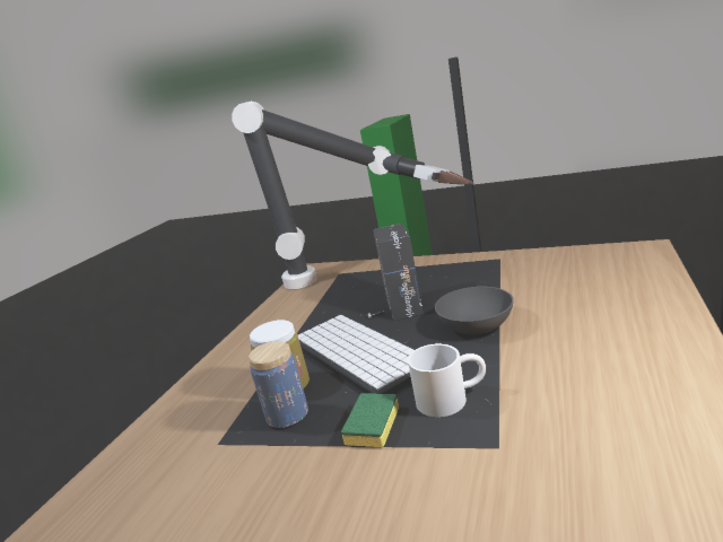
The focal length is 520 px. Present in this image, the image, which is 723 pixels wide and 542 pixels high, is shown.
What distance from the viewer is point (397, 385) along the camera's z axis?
0.815m

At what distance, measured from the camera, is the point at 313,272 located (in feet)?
4.362

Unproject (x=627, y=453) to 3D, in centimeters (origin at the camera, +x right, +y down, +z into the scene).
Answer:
(31.5, 21.6, 61.1)

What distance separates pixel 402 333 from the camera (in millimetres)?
992

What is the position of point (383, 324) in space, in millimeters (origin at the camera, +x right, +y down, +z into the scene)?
(44, 108, 1043)

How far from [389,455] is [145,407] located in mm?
2111

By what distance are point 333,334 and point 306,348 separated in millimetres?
60

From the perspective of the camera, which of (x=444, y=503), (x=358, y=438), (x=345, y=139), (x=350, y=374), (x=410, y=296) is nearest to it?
(x=444, y=503)

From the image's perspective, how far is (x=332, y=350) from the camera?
95.0 centimetres

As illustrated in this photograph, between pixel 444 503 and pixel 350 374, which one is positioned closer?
pixel 444 503

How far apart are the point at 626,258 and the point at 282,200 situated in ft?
2.587

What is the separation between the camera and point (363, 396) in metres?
0.780

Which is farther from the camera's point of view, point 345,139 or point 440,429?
point 345,139

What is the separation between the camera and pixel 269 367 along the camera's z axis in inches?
29.37

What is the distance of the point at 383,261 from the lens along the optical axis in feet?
3.291

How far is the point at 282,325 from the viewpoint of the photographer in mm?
863

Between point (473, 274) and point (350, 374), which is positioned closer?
point (350, 374)

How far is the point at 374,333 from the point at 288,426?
0.267m

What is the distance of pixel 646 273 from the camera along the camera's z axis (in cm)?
102.4

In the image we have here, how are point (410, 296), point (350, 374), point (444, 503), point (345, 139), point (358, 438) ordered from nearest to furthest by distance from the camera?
point (444, 503) → point (358, 438) → point (350, 374) → point (410, 296) → point (345, 139)

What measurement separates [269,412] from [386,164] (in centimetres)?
80.2

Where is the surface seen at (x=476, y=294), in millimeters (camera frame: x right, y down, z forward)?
(223, 45, 1004)

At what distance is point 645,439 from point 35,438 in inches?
103.32
